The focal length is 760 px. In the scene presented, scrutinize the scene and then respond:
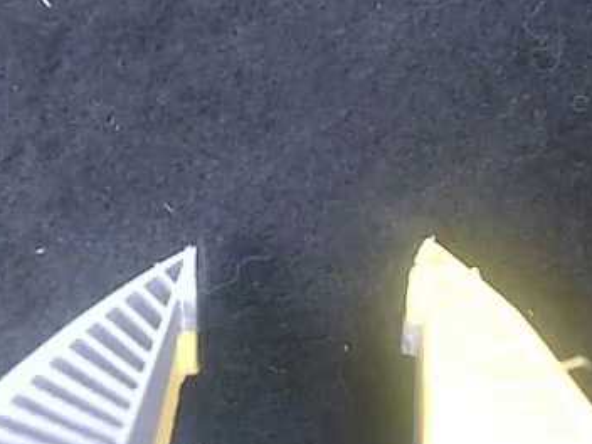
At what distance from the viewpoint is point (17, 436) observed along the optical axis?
0.085 metres

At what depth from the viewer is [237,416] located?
137mm

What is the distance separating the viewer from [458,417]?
0.091 meters

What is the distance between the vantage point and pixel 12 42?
128mm

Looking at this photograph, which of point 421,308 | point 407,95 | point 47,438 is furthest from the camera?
point 407,95

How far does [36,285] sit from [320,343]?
0.165 ft

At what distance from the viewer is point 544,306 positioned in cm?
14.2

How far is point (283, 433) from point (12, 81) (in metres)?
0.077

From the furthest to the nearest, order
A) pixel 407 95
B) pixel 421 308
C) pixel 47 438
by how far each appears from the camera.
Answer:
pixel 407 95, pixel 421 308, pixel 47 438

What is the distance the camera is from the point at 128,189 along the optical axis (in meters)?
0.132

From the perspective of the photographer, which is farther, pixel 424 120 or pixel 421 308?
pixel 424 120

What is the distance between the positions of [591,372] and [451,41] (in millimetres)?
66

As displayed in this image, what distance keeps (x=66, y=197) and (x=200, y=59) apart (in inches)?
1.30

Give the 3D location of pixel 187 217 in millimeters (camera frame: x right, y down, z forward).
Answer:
(-19, -1, 133)

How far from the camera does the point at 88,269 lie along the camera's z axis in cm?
13.2

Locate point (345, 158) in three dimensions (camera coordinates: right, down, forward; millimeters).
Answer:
(9, -11, 135)

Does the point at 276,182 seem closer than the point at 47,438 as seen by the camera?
No

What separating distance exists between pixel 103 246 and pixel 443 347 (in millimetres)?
61

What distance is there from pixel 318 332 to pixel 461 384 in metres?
0.044

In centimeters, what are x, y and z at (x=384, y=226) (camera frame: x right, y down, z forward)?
(1.6, 0.1, 13.7)

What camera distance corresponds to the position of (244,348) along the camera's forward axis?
137 millimetres

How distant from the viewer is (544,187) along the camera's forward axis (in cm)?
14.0
